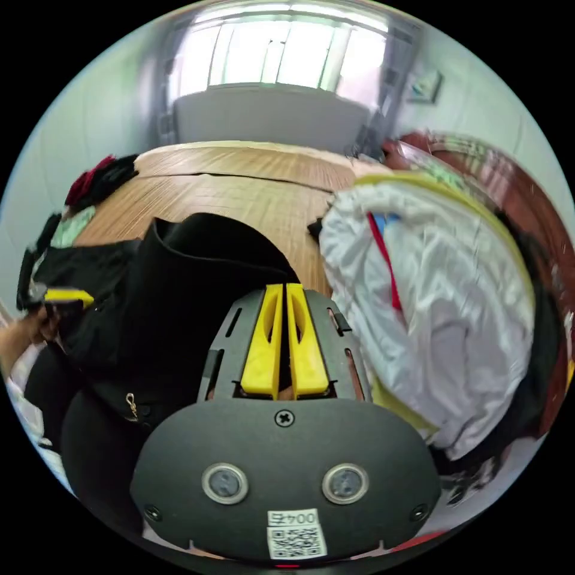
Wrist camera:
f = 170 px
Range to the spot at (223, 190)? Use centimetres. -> 52.5cm
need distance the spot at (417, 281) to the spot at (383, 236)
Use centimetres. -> 9.9cm
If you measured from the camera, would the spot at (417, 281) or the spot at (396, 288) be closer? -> The spot at (417, 281)
